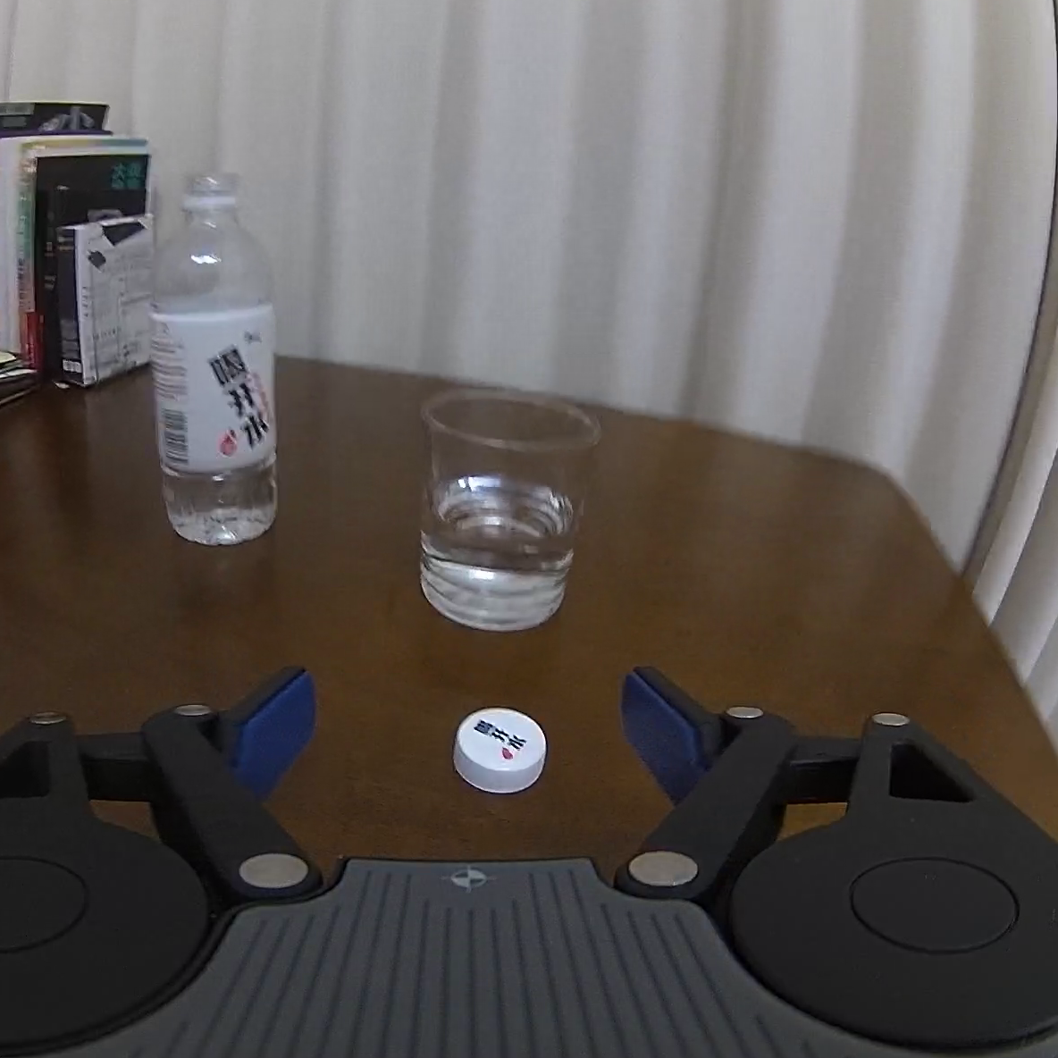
How far should the jaws open to grab the white cap at (500, 750)? Tell me briefly.
=> Probably around 2.9 centimetres.
checking depth order, the bottle at (213, 314) or the white cap at (500, 750) nearer the camera? Answer in a sentence.
=> The white cap is the nearer one.
How far is it from the bottle at (213, 314) over to the white cap at (500, 750)? Tell me briefly.
=> ~21.3 centimetres
